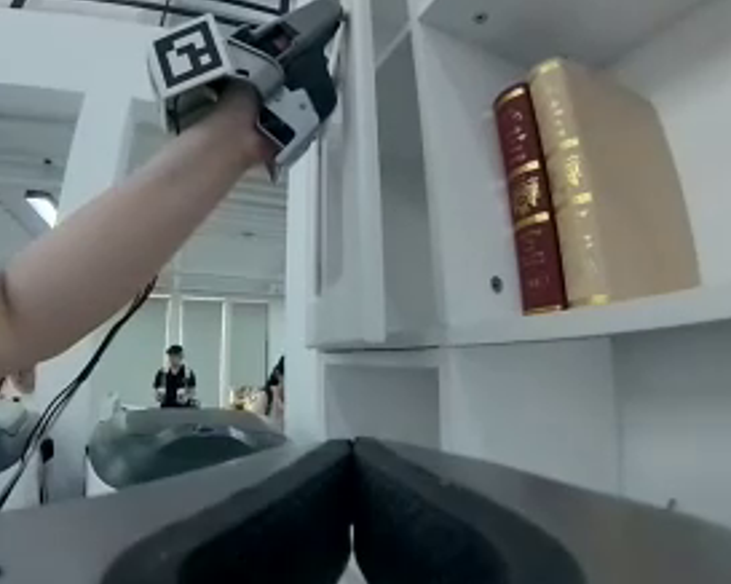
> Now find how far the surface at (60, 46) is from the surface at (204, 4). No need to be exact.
I get 1.00m.
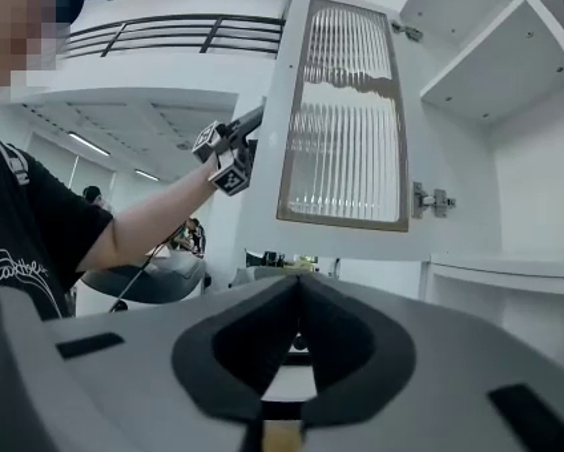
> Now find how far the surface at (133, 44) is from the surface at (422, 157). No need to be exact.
I get 3.35m.
